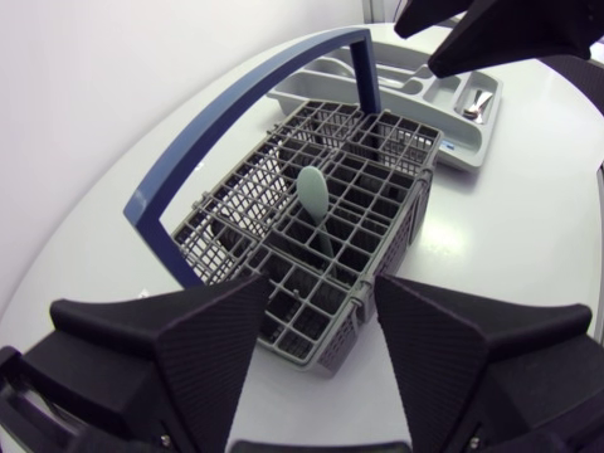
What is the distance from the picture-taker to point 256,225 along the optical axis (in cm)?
20.2

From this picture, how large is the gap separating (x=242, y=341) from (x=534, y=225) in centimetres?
35.1

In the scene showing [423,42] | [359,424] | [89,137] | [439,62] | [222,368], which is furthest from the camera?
[423,42]

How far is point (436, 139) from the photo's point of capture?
8.26 inches

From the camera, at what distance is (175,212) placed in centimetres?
40.3

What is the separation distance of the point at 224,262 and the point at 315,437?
0.178 metres

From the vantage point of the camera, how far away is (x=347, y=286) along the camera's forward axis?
0.162m

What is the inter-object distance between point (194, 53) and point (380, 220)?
68.2 centimetres

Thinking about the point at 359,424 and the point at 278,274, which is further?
the point at 359,424

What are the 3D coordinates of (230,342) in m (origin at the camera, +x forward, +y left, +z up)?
(0.075, 0.020, -0.033)

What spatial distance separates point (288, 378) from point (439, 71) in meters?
0.267

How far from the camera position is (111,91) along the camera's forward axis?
475 mm

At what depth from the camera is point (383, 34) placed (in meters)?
0.664

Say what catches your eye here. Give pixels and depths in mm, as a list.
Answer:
- single pale green utensil (315, 193): 177 mm

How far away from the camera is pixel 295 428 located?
214 millimetres

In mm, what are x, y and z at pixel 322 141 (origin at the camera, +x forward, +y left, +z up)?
(249, -18, 77)

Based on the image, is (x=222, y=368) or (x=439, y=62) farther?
(x=439, y=62)

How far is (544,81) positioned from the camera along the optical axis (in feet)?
1.393
